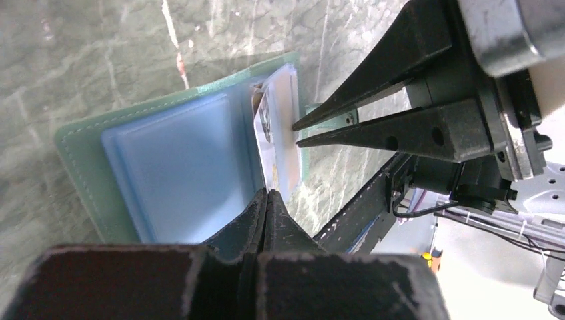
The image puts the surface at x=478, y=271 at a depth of 946 mm.
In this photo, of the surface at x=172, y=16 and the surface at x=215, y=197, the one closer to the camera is the surface at x=172, y=16.
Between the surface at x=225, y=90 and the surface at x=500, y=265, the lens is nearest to the surface at x=225, y=90.
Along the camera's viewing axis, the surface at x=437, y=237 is 885 mm out.
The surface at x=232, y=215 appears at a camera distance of 191 mm.
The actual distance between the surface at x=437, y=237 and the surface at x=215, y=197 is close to 906 mm.
